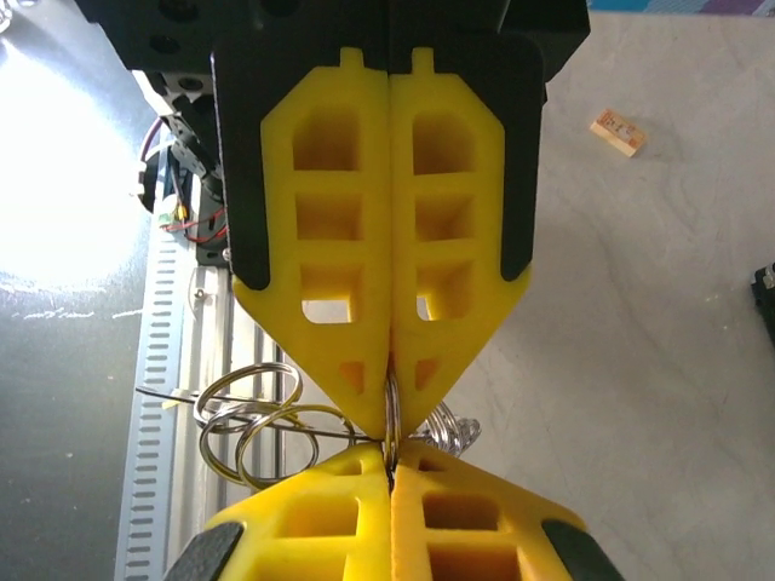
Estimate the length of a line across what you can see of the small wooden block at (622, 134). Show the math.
True size: about 6.1 cm
Edges: (598, 118), (641, 147)
Size in the image = sqrt((641 - 598)^2 + (147 - 118)^2) = 52 px
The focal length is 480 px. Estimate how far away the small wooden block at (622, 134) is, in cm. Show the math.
Depth = focal length * true size / size in the image = 480 * 6.1 / 52 = 56.3 cm
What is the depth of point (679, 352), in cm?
49.7
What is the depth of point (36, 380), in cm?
43.6
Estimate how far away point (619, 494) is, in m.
0.45
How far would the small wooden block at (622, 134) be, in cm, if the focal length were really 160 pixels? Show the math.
Depth = focal length * true size / size in the image = 160 * 6.1 / 52 = 18.8 cm
